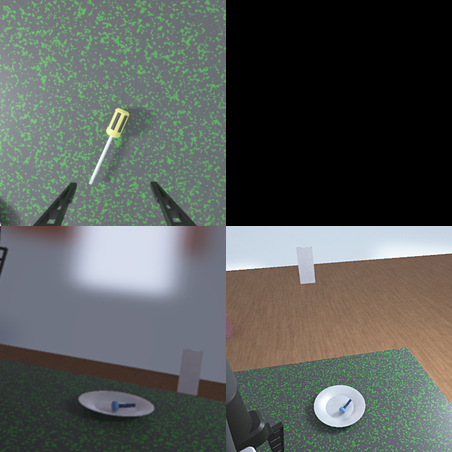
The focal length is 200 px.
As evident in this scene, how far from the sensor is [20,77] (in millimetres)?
312

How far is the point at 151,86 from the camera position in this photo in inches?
12.23

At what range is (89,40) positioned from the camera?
306 millimetres

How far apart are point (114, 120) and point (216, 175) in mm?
190

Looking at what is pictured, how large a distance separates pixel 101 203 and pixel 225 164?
8.34 inches

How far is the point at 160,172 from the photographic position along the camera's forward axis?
0.321 metres

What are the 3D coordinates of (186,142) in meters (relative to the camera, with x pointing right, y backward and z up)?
(0.117, -0.317, -0.046)

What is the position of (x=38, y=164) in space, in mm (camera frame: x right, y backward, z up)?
(-121, -323, -84)

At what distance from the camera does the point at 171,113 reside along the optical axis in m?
0.313

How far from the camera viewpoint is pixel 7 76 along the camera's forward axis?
0.313 metres

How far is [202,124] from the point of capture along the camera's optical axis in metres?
0.314

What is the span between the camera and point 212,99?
31.1 cm

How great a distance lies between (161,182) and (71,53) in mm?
251

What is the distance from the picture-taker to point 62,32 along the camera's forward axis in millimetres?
306

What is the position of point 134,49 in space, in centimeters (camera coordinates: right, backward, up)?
(3.4, -30.6, 9.9)
